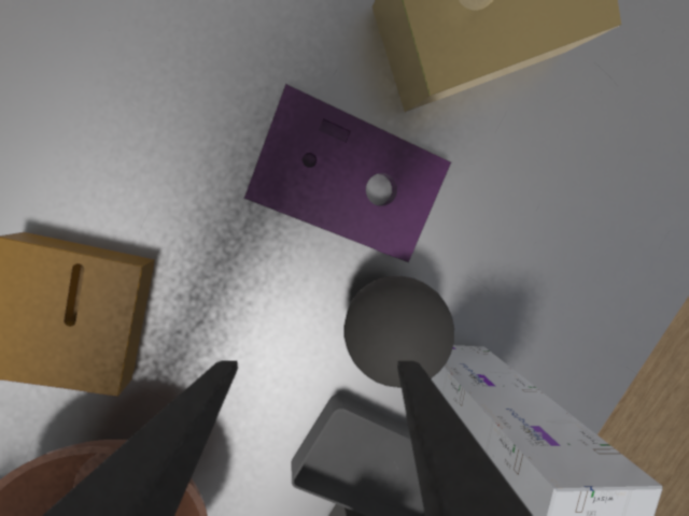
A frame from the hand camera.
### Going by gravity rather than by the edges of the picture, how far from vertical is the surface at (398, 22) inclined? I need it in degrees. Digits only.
0

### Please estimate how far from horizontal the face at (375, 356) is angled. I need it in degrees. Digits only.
39

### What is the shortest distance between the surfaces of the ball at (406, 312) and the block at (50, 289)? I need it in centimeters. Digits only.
11.9

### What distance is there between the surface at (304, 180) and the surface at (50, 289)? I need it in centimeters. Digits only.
15.2

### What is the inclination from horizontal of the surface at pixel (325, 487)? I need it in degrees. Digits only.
89

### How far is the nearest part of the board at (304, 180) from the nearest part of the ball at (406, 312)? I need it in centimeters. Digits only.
1.2

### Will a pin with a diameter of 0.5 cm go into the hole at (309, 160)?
yes

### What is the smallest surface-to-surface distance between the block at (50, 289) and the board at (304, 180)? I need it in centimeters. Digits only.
6.7

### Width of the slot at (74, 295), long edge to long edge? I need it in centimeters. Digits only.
0.6

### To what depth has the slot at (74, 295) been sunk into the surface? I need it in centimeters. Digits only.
0.9

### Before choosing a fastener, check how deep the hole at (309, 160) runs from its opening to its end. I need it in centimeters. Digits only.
0.9

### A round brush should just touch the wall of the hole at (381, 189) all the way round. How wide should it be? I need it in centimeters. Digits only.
2.0

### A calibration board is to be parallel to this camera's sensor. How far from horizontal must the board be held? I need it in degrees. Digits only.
14

